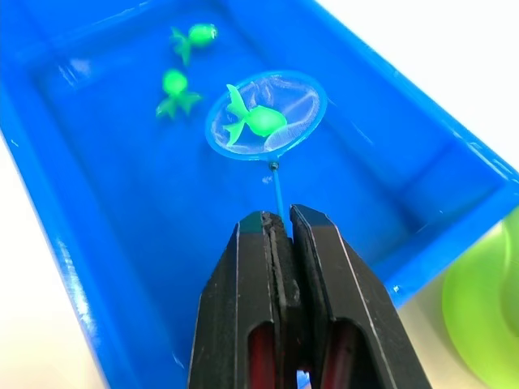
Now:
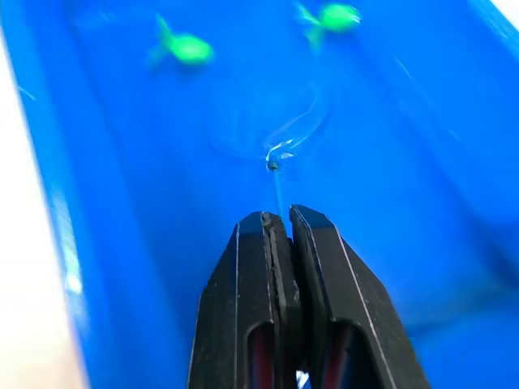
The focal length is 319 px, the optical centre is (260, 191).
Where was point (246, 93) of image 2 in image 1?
[200, 122]
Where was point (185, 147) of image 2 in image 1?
[160, 170]
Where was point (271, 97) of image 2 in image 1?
[218, 122]
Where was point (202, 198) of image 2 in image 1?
[178, 203]
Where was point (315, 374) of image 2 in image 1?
on the gripper
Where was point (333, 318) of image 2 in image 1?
on the gripper
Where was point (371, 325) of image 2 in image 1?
on the gripper
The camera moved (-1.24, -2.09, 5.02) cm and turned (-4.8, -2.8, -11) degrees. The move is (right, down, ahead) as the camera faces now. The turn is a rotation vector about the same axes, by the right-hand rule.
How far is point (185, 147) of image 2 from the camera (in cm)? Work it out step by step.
Same point in image 1: (160, 170)
Lens distortion: small
Without the rotation = (160, 170) rotated by (4.8, 2.8, 11) degrees = (184, 126)
Parallax in y = 126 - 147 = -21 px
Pixels from centre = 126 - 191 = -65 px
Depth = (focal length * move down - pixels from centre * move ahead) / parallax = (319 * (-2.09) - (-65) * 5.02) / (-21) = (-666.71 - (-326.3)) / (-21) = -340.41 / (-21) = 16.2 cm
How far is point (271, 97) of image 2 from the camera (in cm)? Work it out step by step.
Same point in image 1: (218, 122)
Lens distortion: small
Without the rotation = (218, 122) rotated by (4.8, 2.8, 11) degrees = (250, 89)
Parallax in x = 250 - 271 = -21 px
Pixels from centre = 250 - 260 = -10 px
Depth = (focal length * move right - pixels from centre * move ahead) / parallax = (319 * (-1.24) - (-10) * 5.02) / (-21) = (-395.56 - (-50.2)) / (-21) = -345.36 / (-21) = 16.4 cm
